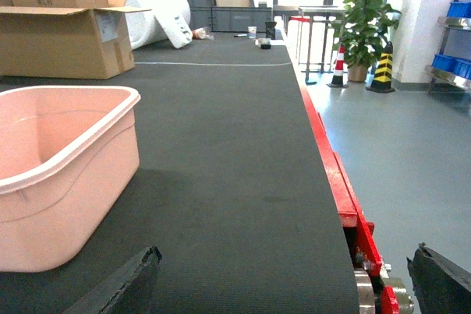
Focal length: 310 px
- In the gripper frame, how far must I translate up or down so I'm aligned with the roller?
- Down 245 millimeters
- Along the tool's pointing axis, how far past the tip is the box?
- 203 millimeters
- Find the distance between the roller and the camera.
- 376 millimeters
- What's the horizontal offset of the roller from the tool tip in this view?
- Right 122 millimeters
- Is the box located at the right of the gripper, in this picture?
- No
